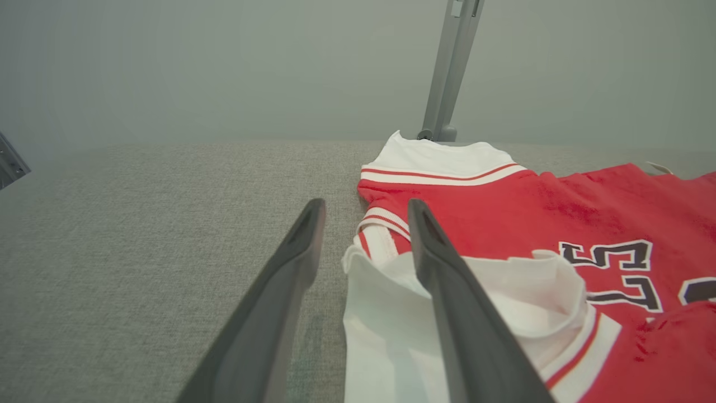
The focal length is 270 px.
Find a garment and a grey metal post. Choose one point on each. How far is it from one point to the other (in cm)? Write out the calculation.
Garment: pixel (503, 202), depth ≈ 22.9 cm
Grey metal post: pixel (450, 68), depth ≈ 56.2 cm
Offset across the image ≈ 27.2 cm
Depth offset = 56.2 − 22.9 = 33.3 cm
Straight-line distance = √(offset across the image² + depth offset²) = √(27.2² + 33.3²) = 43.0 cm
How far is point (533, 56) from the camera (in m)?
0.561
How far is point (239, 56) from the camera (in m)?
0.509
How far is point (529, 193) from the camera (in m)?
0.234
